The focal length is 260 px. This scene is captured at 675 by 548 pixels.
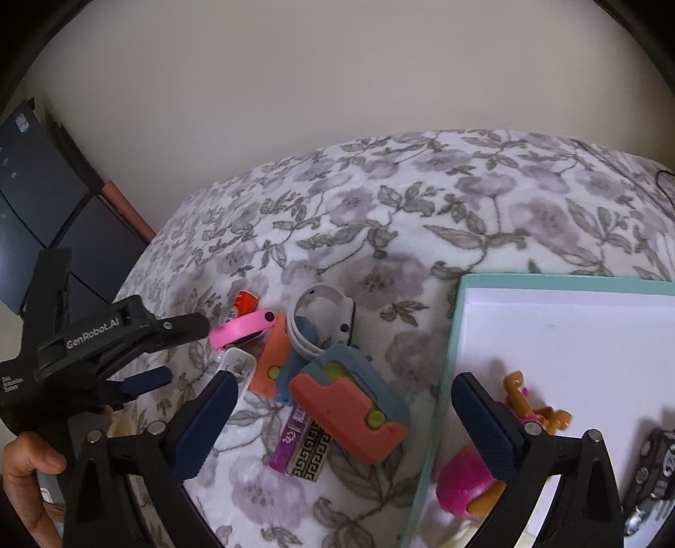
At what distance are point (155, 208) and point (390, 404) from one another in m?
1.393

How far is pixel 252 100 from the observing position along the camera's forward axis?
0.403 metres

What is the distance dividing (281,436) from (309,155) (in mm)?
463

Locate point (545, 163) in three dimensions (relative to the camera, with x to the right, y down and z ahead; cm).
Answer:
(24.2, -15.9, 20.7)

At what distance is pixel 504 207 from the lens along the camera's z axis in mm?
200

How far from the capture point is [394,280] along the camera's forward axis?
207mm

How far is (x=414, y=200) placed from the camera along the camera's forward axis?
25.3cm

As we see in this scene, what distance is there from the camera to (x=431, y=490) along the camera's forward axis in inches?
4.33

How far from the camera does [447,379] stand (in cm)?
12.5

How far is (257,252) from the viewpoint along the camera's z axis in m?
0.308

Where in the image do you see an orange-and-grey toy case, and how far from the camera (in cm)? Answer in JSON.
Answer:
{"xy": [350, 401], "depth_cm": 13.6}

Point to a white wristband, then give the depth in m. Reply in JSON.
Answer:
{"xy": [322, 321], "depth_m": 0.215}

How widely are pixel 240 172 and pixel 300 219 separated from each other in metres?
0.424

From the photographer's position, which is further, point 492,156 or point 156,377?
point 492,156

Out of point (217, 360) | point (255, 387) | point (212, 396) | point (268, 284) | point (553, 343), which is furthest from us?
point (268, 284)

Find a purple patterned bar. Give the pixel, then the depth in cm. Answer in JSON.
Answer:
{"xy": [301, 443], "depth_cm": 14.3}

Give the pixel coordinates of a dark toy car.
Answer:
(654, 468)

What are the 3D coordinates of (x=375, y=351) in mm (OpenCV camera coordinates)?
(24, 39, 182)

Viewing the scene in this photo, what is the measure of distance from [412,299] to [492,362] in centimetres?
7.6

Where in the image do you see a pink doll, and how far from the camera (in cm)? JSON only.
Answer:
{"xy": [468, 481], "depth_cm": 8.3}

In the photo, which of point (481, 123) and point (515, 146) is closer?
point (515, 146)

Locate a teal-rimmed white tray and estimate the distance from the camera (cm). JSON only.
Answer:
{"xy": [452, 358], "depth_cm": 13.1}

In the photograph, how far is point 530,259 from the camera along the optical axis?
0.533ft
